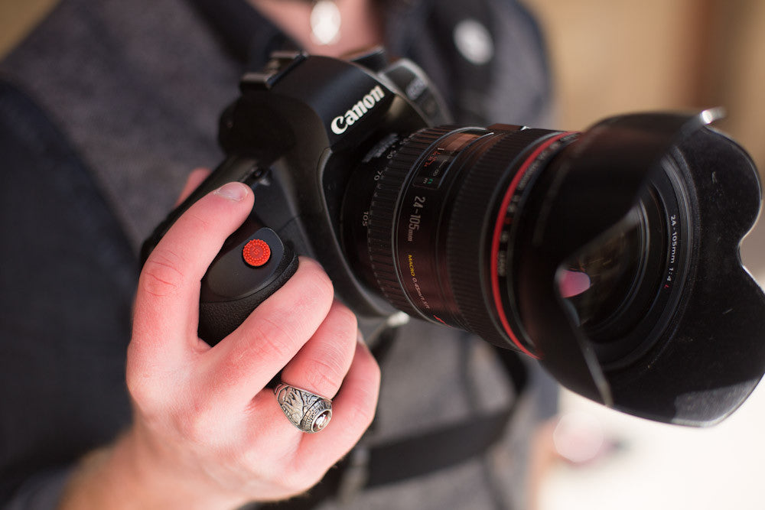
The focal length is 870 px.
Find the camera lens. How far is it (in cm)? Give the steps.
Position in the image: (480, 231)
Opposite edges: (349, 192), (677, 290)
Size in the image = sqrt((677 - 349)^2 + (290 - 192)^2) = 342 px
Physical size ≈ 13.0 cm
Distance = focal length * physical size / size in the image = 870 * 13.0 / 342 = 33.1 cm
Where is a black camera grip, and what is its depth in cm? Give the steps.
Position in the image: (242, 279)
Opposite edges: (200, 337), (275, 233)
Size in the image = sqrt((275 - 200)^2 + (337 - 233)^2) = 128 px
Physical size ≈ 4.7 cm
Distance = focal length * physical size / size in the image = 870 * 4.7 / 128 = 31.9 cm
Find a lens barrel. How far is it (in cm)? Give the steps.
Position in the image: (457, 224)
Opposite edges: (438, 320), (473, 128)
Size in the image = sqrt((473 - 438)^2 + (320 - 128)^2) = 195 px
Physical size ≈ 7.2 cm
Distance = focal length * physical size / size in the image = 870 * 7.2 / 195 = 32.1 cm
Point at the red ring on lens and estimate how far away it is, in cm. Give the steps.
Position in the image: (498, 238)
Opposite edges: (506, 332), (541, 143)
Size in the image = sqrt((541 - 506)^2 + (332 - 143)^2) = 192 px
Physical size ≈ 6.7 cm
Distance = focal length * physical size / size in the image = 870 * 6.7 / 192 = 30.4 cm
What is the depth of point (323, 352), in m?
0.320
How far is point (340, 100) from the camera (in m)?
0.347
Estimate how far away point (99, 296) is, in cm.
43.0
